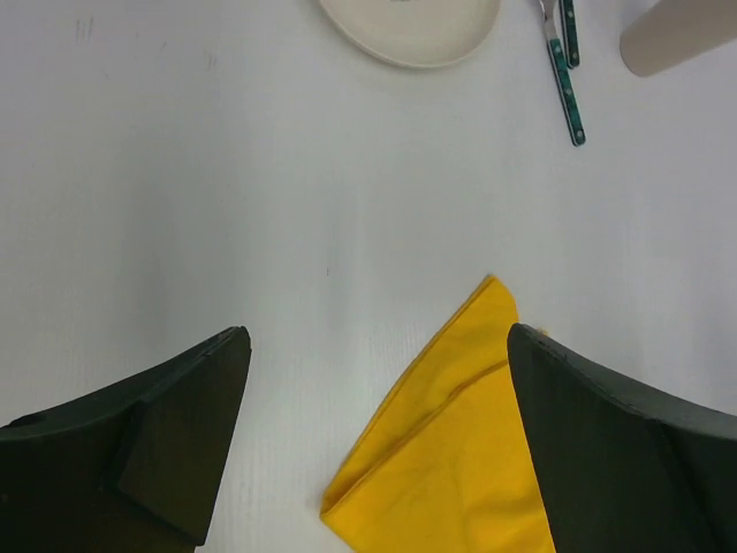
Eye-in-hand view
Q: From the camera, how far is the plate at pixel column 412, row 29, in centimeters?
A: 42.9cm
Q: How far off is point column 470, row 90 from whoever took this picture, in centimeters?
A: 44.3cm
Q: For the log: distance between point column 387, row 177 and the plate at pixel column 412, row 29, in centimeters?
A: 15.3cm
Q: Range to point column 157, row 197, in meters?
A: 0.344m
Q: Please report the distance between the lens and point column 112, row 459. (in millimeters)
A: 74mm
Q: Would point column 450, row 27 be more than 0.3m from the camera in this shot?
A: Yes
